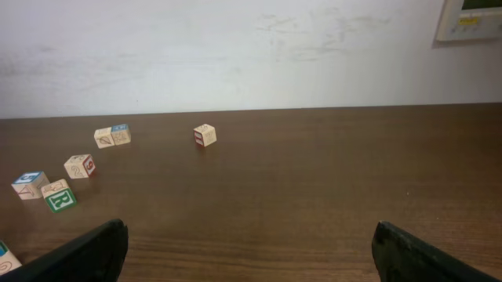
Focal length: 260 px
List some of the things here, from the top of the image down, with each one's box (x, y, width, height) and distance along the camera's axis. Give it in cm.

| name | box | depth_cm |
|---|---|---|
| white wall-mounted device | [436, 0, 66, 41] | 50.1 |
| wooden alphabet block | [194, 124, 22, 22] | 48.7 |
| wooden alphabet block | [111, 124, 20, 21] | 51.8 |
| wooden alphabet block | [94, 127, 21, 22] | 50.6 |
| wooden alphabet block | [64, 154, 32, 25] | 41.8 |
| wooden alphabet block | [12, 172, 37, 28] | 37.7 |
| wooden alphabet block | [42, 179, 35, 34] | 35.3 |

